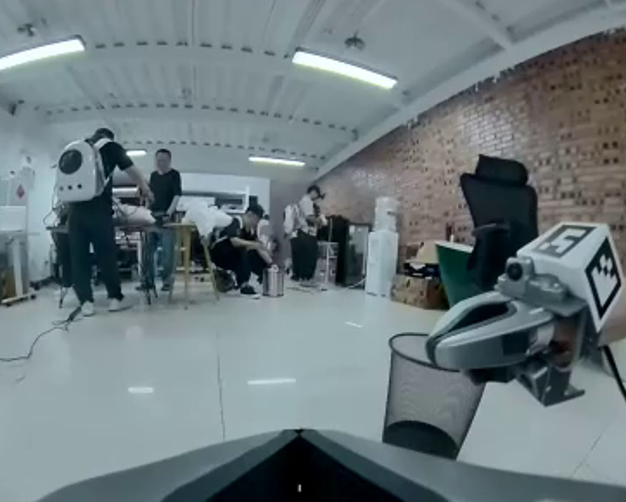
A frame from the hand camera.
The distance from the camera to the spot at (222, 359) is 99.2 cm.
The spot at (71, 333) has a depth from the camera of 113.3 cm.
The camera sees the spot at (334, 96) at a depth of 380.9 cm.
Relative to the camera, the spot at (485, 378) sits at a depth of 21.6 cm.
